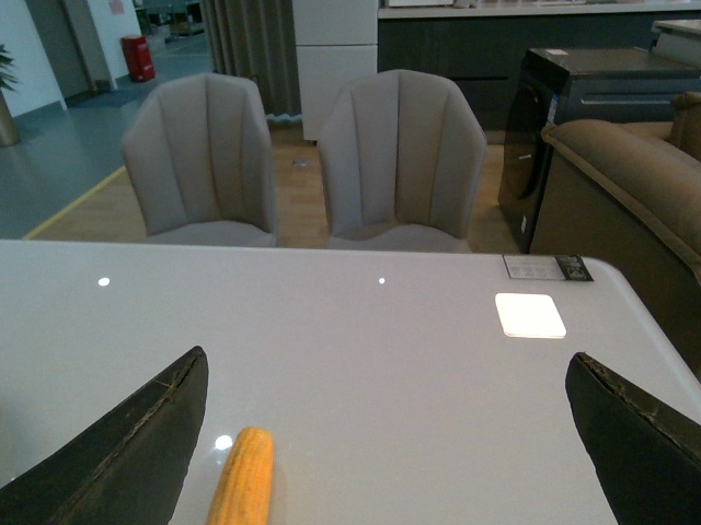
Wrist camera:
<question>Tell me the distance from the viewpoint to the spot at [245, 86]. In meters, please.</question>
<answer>The spot at [245, 86] has a depth from the camera of 1.166 m.</answer>
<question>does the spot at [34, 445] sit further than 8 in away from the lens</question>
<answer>yes</answer>
